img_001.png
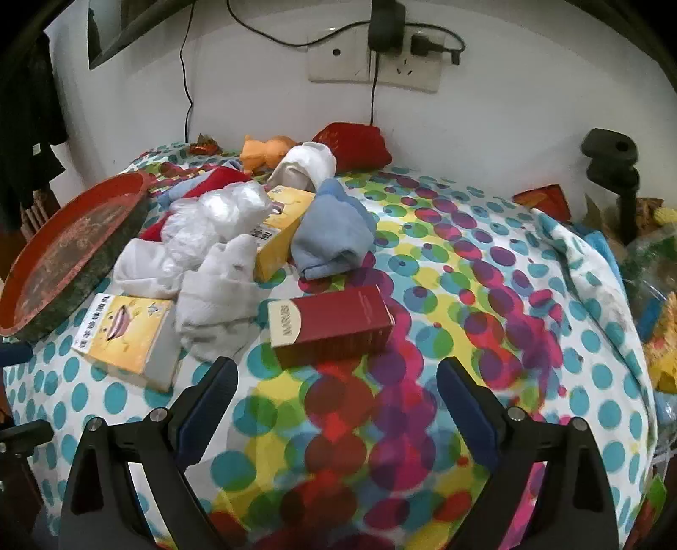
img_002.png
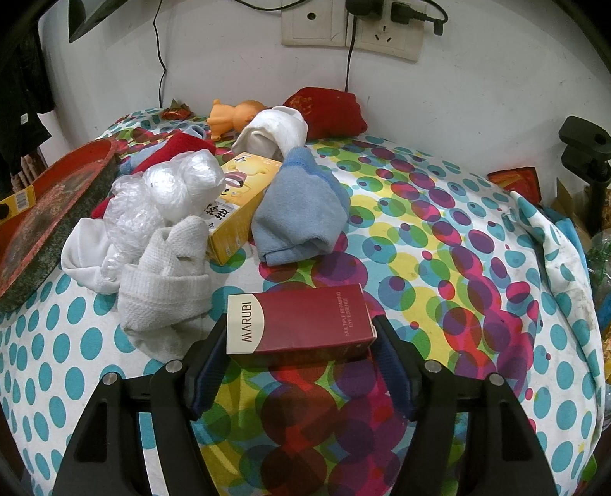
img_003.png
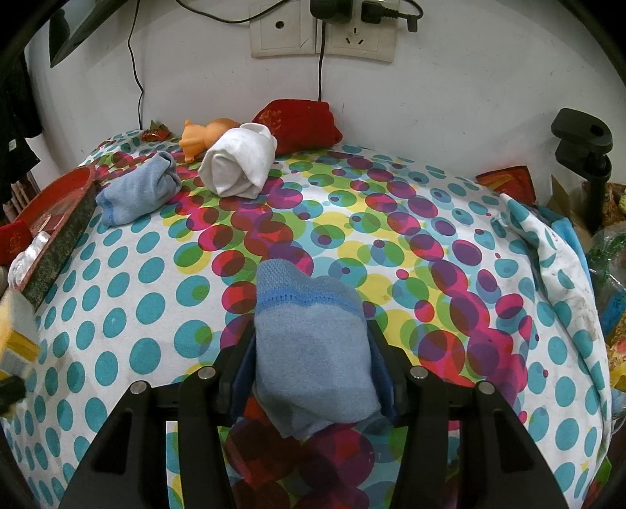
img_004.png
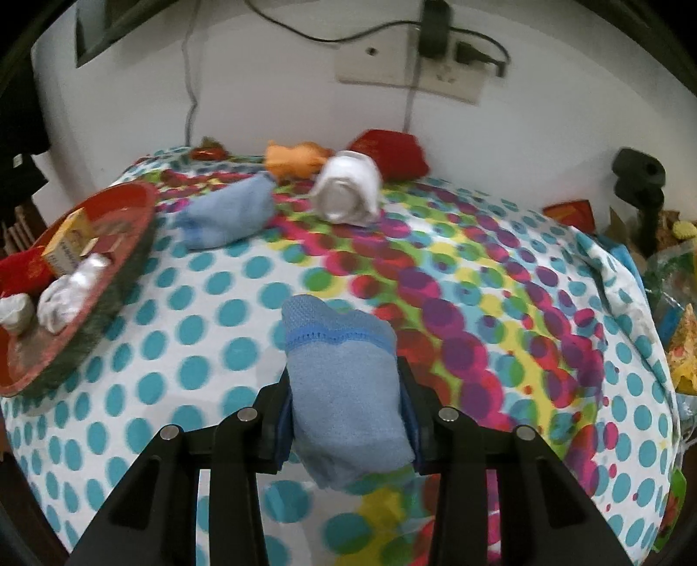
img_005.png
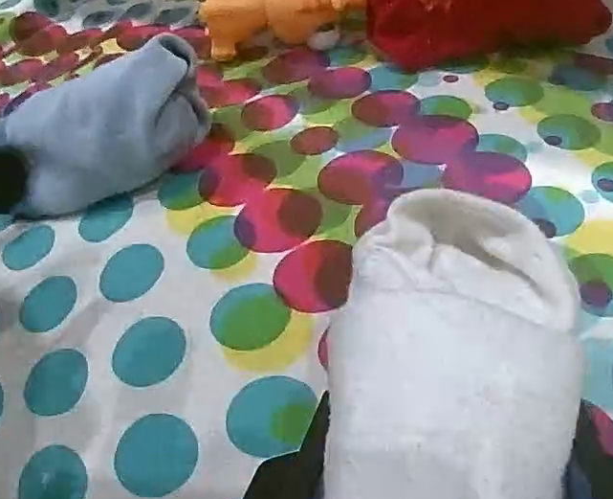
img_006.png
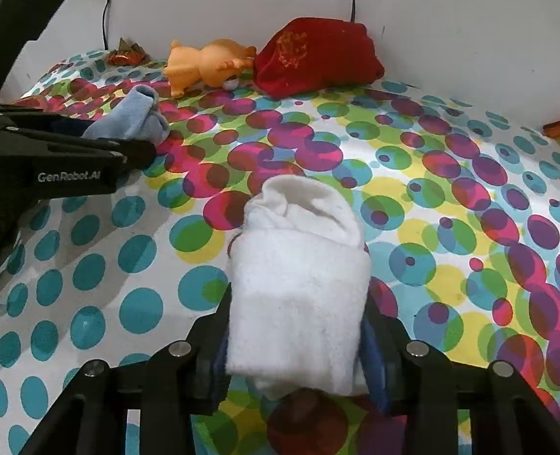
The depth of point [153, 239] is 156 mm.
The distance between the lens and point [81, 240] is 159 mm.
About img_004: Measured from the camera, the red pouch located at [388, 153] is 264 mm away.
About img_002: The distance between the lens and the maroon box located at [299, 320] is 95 mm.
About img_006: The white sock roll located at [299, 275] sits 87 mm from the camera.
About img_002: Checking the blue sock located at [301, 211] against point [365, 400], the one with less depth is point [365, 400].
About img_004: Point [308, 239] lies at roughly 231 mm from the camera.
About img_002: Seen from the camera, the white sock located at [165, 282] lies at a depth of 87 mm.
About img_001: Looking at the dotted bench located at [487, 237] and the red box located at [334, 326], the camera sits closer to the red box.
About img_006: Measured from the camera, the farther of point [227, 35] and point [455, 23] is point [227, 35].
